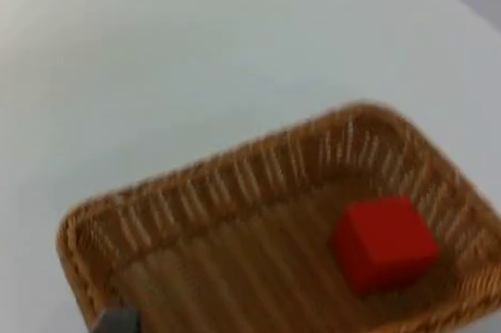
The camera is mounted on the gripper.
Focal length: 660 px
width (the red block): 7cm
